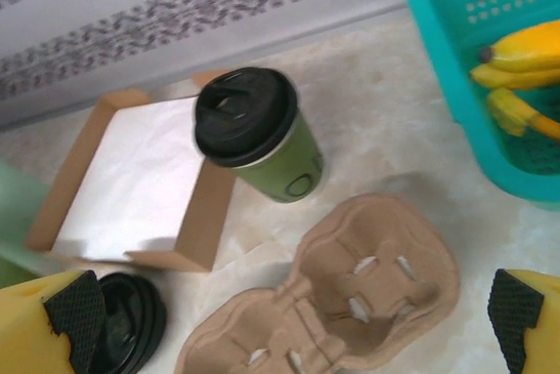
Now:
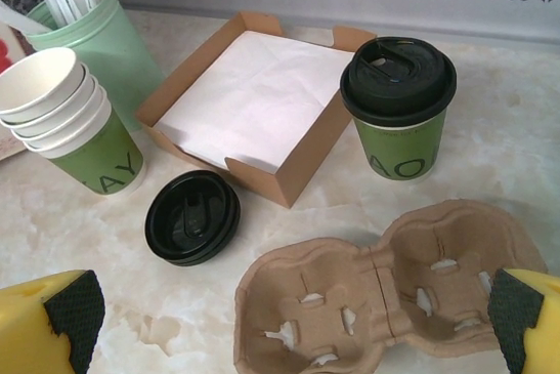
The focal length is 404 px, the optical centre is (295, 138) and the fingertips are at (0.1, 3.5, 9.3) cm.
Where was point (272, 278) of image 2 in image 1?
[207, 357]
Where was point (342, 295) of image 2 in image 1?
[283, 339]
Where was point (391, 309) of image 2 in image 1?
[319, 339]
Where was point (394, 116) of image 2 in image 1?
[252, 149]
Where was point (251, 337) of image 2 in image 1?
out of view
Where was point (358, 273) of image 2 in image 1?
[282, 314]
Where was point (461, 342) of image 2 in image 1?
[388, 344]
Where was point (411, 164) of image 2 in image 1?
[298, 182]
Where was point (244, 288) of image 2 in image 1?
out of view
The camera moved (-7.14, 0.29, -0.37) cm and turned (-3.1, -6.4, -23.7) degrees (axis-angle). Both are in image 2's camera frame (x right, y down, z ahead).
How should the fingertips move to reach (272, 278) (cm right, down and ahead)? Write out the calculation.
Same point in image 1: (207, 357)
Lens distortion: small
Without the rotation = (207, 357) rotated by (3.1, 6.4, 23.7) degrees = (182, 283)
Disparity in x = 182 − 272 = -90 px
Pixels from centre = 182 − 295 = -113 px
Depth = (focal length × move right − pixels from centre × move ahead) ÷ disparity = (404 × (-7.14) − (-113) × (-0.37)) ÷ (-90) = (-2884.56 − 41.81) ÷ (-90) = -2926.37 ÷ (-90) = 32.5 cm
Right of the camera = (x − centre x) × depth ÷ focal length = (272 − 295) × 32.5 ÷ 404 = -1.9 cm
Down from the camera = (y − centre y) × depth ÷ focal length = (278 − 138) × 32.5 ÷ 404 = 11.3 cm
Offset = (right, down, depth) − fingertips = (-1.9, 11.3, 32.5) − (0.1, 3.5, 9.3) = (-2.0, 7.8, 23.2) cm
Is that point where the fingertips would close? no
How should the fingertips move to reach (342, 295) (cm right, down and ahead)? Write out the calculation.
Same point in image 1: (283, 339)
Lens distortion: small
Without the rotation = (283, 339) rotated by (3.1, 6.4, 23.7) degrees = (254, 300)
Disparity in x = 254 − 342 = -88 px
Pixels from centre = 254 − 295 = -41 px
Depth = (focal length × move right − pixels from centre × move ahead) ÷ disparity = (404 × (-7.14) − (-41) × (-0.37)) ÷ (-88) = (-2884.56 − 15.17) ÷ (-88) = -2899.73 ÷ (-88) = 33.0 cm
Right of the camera = (x − centre x) × depth ÷ focal length = (342 − 295) × 33.0 ÷ 404 = 3.8 cm
Down from the camera = (y − centre y) × depth ÷ focal length = (295 − 138) × 33.0 ÷ 404 = 12.8 cm
Offset = (right, down, depth) − fingertips = (3.8, 12.8, 33.0) − (0.1, 3.5, 9.3) = (3.7, 9.3, 23.7) cm
Is that point where the fingertips would close? no
